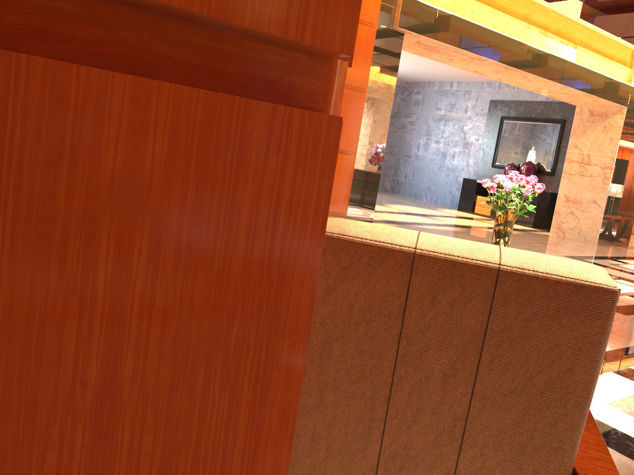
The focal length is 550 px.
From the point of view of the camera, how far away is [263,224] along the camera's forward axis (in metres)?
0.43

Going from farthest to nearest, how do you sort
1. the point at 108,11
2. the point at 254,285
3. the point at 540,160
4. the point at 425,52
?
1. the point at 540,160
2. the point at 425,52
3. the point at 254,285
4. the point at 108,11

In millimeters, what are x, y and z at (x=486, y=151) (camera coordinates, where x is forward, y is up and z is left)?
(14454, 1697, -4478)

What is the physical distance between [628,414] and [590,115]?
32.1 ft

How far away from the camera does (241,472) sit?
470 mm

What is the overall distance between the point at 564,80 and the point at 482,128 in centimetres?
539

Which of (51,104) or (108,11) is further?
(108,11)

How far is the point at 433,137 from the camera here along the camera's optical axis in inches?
631

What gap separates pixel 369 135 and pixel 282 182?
270 inches

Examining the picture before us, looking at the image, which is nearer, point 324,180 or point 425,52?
point 324,180

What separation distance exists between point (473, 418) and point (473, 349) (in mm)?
137

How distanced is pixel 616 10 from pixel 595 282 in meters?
7.32

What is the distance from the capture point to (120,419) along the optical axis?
0.40m

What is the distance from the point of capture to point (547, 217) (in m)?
12.7

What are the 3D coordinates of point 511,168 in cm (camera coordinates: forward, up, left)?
(1326, 114, -471)

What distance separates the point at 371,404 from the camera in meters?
1.06

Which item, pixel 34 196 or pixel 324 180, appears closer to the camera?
pixel 34 196

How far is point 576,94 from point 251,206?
433 inches

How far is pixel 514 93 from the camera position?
13903 millimetres

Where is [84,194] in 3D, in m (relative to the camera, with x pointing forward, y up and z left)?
(0.35, 0.01, 0.15)

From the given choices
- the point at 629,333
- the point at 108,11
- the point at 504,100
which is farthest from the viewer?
the point at 504,100

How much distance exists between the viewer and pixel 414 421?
1043mm

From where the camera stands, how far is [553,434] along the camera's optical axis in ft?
3.22
